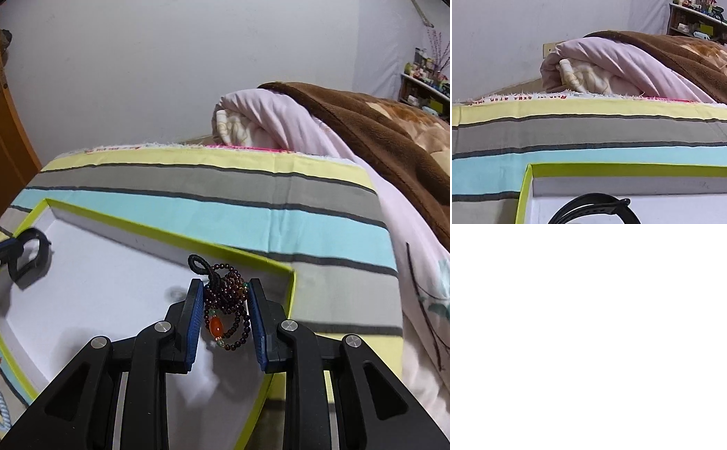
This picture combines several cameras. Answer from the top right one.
The estimated distance from the surface at (583, 116) to the pink quilt near (607, 66) is 30.5 centimeters.
The range from the camera to the surface at (570, 33) is 139.5 centimeters.
The range from the camera to the surface at (665, 109) is 31.0 centimeters.
Along the camera's viewing axis, the pink quilt near (607, 66) is 54.0 centimeters out.
The range from the camera to the surface at (685, 32) is 210.0 centimeters.
The estimated distance from the surface at (685, 32) to the surface at (617, 20) is 90.9 centimeters.
In the depth comparison of the surface at (583, 116) and the surface at (617, 217), the closer one is the surface at (617, 217).
Along the camera's viewing axis, the surface at (617, 20) is 164.6 centimeters out.
